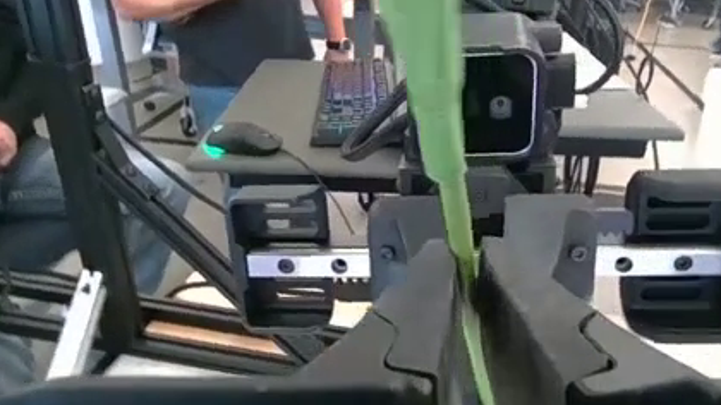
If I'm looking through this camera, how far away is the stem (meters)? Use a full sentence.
Seen from the camera, the stem lies at a depth of 0.072m.
